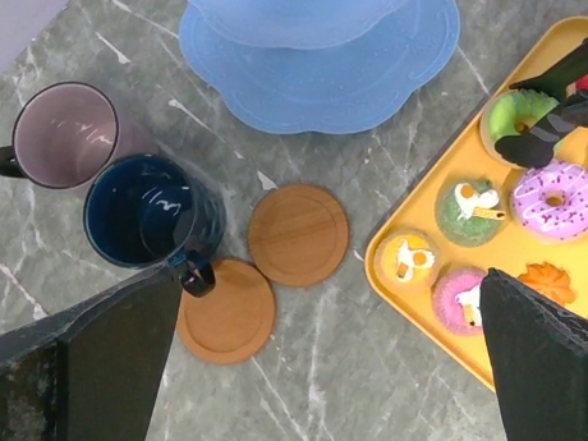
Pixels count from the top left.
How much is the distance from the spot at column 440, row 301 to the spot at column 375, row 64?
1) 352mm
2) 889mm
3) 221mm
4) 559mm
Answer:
3)
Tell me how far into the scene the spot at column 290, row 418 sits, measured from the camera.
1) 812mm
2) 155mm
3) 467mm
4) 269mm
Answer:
3)
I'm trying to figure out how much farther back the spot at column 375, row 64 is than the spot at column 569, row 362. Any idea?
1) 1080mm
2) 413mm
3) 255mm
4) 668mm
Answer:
2)
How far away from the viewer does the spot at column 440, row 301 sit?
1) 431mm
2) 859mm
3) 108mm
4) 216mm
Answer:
1)
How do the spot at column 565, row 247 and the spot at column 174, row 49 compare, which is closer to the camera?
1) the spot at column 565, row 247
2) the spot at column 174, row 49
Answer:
1)
